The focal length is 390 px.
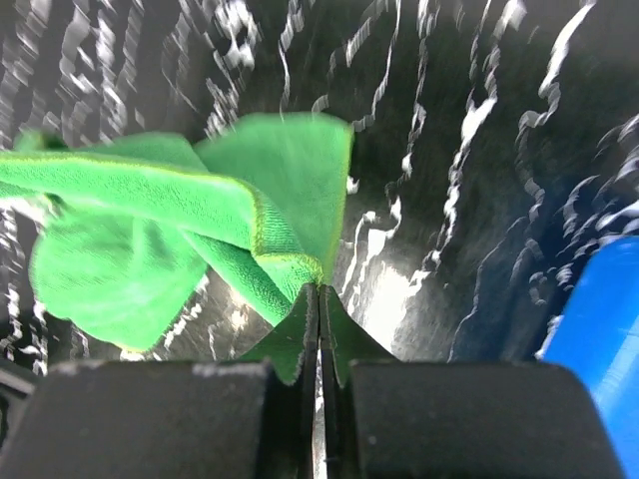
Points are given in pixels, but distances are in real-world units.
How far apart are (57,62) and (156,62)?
0.097 metres

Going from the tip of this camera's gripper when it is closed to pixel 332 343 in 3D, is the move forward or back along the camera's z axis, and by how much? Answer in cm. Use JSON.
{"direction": "back", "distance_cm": 5.9}

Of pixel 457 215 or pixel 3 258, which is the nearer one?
pixel 457 215

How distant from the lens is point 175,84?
0.313 metres

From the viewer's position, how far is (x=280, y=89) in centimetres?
29.4

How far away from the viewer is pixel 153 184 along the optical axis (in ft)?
0.671

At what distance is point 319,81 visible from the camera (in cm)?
28.6

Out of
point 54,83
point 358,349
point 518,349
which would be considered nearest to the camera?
point 358,349

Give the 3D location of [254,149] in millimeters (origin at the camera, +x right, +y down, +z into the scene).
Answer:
(-49, -67, 276)

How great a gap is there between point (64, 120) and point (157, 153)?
0.156 meters

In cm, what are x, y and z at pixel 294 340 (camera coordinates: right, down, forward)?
(-0.7, 2.3, 9.2)

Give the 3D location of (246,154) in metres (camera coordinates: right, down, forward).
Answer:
(-0.054, -0.063, 0.275)

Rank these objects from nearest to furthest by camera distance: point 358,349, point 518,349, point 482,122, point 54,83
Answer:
point 358,349
point 482,122
point 518,349
point 54,83

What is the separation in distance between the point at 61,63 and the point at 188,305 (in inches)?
9.30

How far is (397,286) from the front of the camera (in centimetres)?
30.3

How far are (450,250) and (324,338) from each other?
21.5cm

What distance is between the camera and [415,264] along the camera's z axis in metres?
0.296

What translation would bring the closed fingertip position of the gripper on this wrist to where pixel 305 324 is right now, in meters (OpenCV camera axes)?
(-0.003, 0.002, -0.046)

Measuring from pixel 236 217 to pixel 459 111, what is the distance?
176mm

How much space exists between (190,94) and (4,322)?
0.322 m

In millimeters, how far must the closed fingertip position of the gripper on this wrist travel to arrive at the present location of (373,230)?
157

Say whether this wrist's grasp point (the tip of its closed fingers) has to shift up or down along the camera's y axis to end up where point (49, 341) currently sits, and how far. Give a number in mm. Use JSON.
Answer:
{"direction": "down", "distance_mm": 82}

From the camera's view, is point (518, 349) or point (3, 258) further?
point (3, 258)

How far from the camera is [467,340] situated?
29.8cm

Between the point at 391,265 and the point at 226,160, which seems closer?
the point at 226,160

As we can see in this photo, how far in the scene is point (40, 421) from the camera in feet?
0.103

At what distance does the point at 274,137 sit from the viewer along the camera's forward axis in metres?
0.280
